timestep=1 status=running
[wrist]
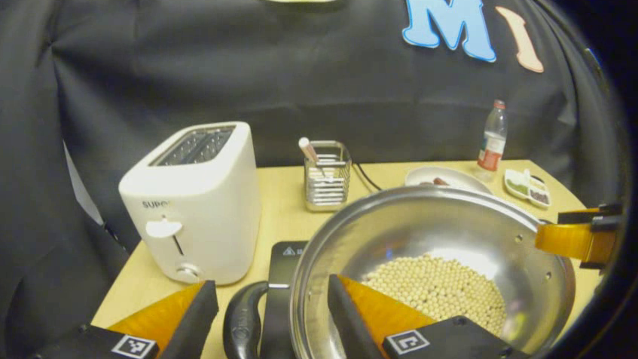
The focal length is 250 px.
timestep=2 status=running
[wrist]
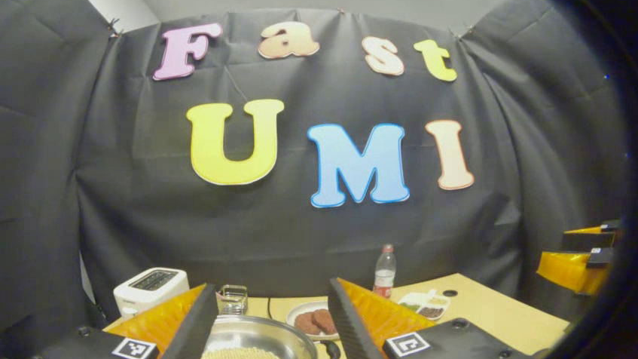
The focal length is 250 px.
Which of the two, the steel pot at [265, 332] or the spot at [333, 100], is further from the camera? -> My answer is the spot at [333, 100].
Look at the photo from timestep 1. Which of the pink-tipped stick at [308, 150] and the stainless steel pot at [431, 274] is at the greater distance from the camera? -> The pink-tipped stick is the farther one.
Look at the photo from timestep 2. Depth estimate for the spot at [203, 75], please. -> That's 81.8 centimetres.
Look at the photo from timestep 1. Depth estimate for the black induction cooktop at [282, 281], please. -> The camera is 24.2 centimetres from the black induction cooktop at [282, 281].
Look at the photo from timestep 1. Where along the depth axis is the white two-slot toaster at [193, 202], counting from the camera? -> About 20.6 centimetres from the camera.
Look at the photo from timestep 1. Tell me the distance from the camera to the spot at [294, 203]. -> Depth: 48.8 centimetres.
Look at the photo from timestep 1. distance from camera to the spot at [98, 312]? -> Somewhere near 17.8 centimetres.
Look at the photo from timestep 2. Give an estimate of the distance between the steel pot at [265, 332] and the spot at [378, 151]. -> Somewhere around 75.6 centimetres.
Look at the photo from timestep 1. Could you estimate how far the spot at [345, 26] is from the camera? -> It's 45.9 centimetres away.
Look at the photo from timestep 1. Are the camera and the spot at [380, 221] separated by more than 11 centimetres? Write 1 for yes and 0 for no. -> 1
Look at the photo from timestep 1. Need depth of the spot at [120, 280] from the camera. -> Estimated at 24.5 centimetres.
